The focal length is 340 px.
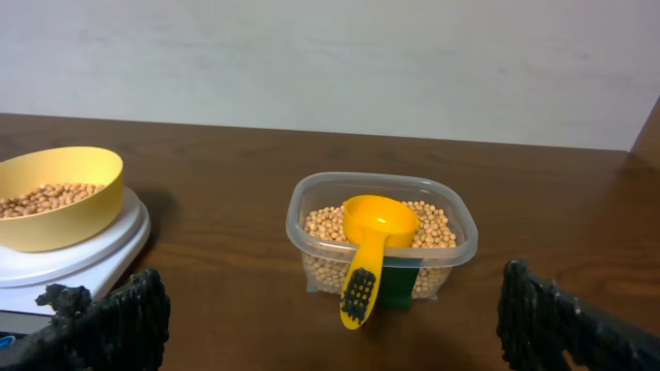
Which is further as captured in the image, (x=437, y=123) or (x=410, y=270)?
(x=437, y=123)

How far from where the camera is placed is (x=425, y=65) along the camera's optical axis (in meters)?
0.55

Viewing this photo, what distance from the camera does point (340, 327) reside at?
27.3 centimetres

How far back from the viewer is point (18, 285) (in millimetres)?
262

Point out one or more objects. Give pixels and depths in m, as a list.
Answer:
- tub (436,226): 0.309 m
- scale (71,250): 0.278 m
- bowl (59,194): 0.323 m

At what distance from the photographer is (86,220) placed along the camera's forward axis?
27.2 centimetres

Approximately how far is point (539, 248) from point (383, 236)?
217 millimetres

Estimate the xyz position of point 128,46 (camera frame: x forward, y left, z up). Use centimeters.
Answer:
(54.1, 32.4, 22.4)

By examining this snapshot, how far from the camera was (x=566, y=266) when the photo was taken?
0.34 metres

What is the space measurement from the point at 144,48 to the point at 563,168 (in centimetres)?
70.7

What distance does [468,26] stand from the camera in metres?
0.52

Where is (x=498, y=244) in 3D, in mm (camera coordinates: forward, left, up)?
(368, -190, -67)

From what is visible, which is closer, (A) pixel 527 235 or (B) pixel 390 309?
(B) pixel 390 309

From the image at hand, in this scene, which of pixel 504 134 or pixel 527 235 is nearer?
pixel 527 235

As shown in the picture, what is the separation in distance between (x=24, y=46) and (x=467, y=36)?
0.72 metres

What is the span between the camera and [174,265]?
32.4cm

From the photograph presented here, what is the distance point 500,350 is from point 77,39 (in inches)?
27.87

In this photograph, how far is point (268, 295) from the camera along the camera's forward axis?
0.30 meters
